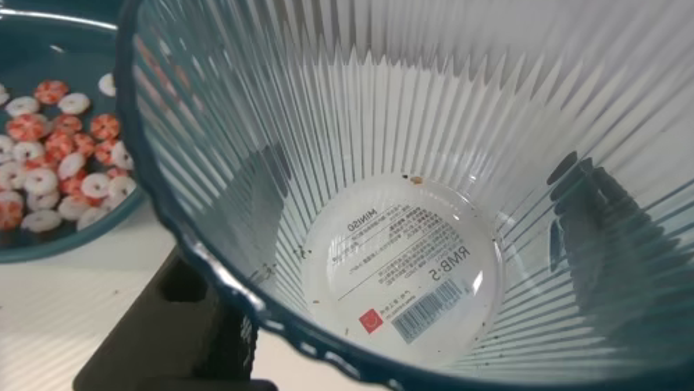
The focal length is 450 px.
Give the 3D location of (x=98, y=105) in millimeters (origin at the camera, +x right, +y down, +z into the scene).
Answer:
(-164, -60, 309)

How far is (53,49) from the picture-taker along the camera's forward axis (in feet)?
1.036

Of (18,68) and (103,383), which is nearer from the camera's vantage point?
(103,383)

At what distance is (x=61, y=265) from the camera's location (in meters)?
0.273

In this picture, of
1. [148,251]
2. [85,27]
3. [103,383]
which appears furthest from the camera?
[85,27]

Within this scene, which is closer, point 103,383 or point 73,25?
point 103,383

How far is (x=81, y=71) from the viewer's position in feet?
1.031

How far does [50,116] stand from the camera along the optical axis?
0.301 metres

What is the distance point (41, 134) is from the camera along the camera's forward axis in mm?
294

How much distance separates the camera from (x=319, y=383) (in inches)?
10.75

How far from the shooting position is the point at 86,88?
31.1 cm

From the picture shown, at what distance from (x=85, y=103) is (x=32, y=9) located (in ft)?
0.259

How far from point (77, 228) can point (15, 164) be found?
0.057 meters

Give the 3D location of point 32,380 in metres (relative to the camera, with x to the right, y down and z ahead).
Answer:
(-0.166, 0.098, 0.252)

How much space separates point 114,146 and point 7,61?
0.093 metres

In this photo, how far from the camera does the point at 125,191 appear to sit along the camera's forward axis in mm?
287

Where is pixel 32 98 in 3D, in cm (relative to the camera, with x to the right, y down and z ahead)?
(-20.1, -6.3, 30.1)

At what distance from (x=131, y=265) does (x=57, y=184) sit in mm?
67

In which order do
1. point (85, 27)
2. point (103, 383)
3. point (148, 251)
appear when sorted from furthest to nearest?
1. point (85, 27)
2. point (148, 251)
3. point (103, 383)

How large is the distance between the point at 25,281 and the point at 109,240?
0.153 feet

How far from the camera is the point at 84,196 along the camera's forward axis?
0.283 meters

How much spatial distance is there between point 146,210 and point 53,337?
0.084 m
